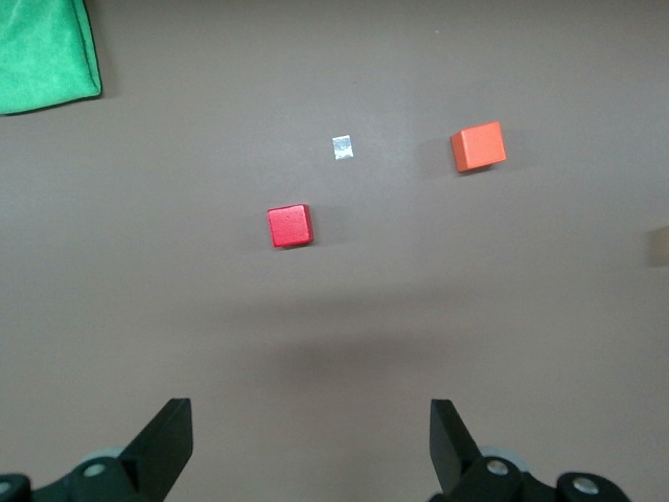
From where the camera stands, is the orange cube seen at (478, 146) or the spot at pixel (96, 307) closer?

The orange cube seen at (478, 146)

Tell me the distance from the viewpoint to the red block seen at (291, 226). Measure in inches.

20.6 inches

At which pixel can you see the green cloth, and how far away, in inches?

(43, 52), 20.3 inches

